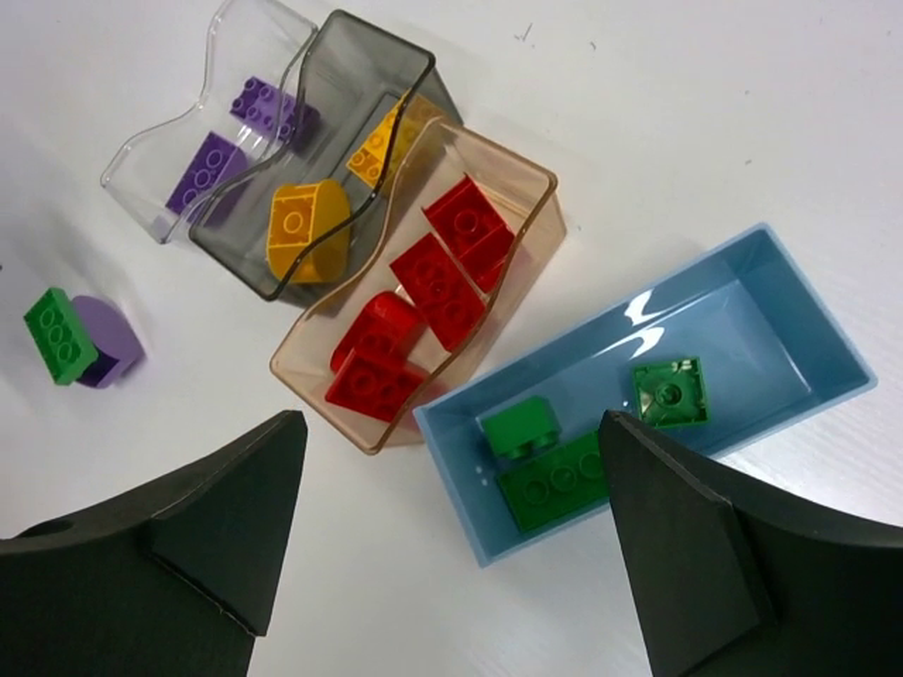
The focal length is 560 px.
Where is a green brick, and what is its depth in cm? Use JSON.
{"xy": [669, 387], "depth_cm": 26.8}
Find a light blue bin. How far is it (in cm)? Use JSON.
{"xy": [741, 310], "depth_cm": 28.0}
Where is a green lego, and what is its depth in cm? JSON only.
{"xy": [61, 337], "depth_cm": 36.7}
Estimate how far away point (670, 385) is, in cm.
26.8
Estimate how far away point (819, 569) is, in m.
0.061
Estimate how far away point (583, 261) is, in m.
0.313
